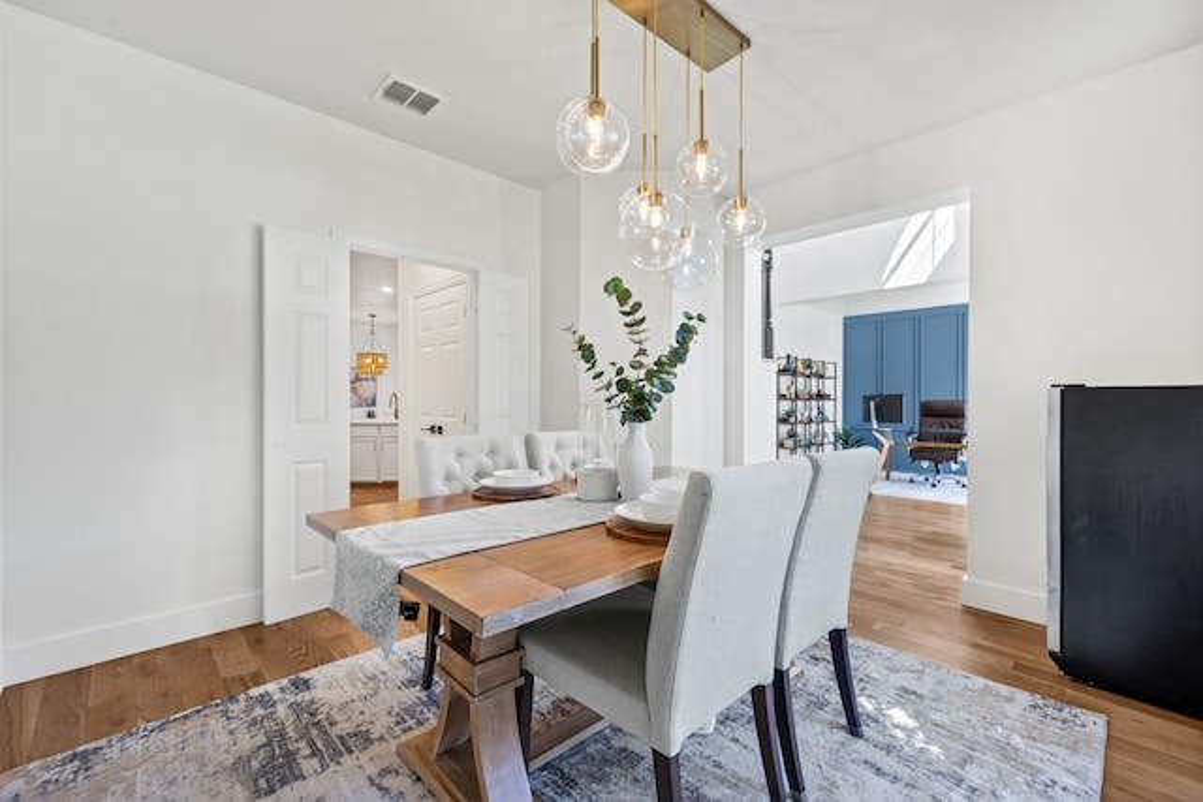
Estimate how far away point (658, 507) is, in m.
1.53
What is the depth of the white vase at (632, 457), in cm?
186.8
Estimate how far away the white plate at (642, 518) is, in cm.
153.5
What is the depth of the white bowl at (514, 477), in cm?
202.5
